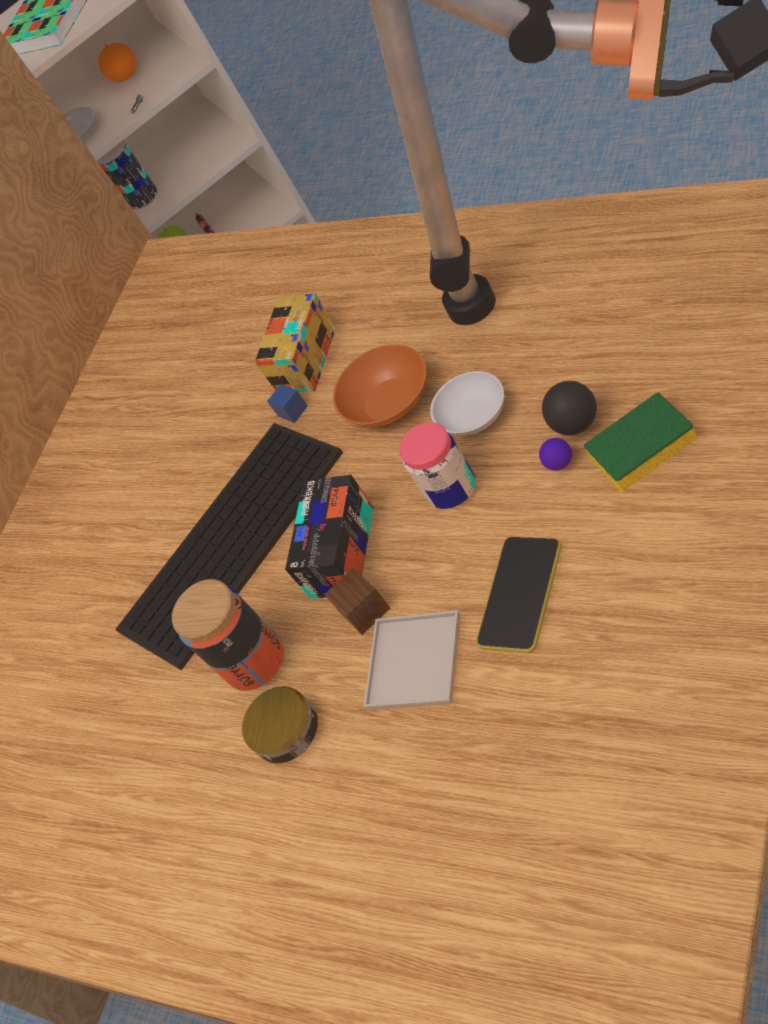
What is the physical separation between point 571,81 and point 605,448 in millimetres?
1787

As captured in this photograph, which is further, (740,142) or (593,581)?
(740,142)

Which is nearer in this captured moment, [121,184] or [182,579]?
[182,579]

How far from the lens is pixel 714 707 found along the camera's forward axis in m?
1.284

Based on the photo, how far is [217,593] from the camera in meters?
1.453

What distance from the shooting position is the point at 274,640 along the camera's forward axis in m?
1.518

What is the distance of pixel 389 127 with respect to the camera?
318.0 centimetres

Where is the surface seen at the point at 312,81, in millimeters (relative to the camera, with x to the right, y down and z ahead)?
(-195, -1171, 3439)

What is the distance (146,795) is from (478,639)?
44.1 centimetres

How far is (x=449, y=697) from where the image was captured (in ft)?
4.604

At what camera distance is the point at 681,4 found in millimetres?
2991

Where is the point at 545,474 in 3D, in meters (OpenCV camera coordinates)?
(0.196, -0.046, 1.537)

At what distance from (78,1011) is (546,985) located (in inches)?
44.74

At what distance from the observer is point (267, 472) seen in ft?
5.592

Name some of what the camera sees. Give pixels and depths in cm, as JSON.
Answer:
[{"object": "can", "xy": [279, 724], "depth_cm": 144.2}, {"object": "jar", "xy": [228, 634], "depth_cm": 143.9}]

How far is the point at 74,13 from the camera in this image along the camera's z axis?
2120 millimetres

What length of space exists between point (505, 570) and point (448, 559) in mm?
83

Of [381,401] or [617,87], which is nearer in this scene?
[381,401]
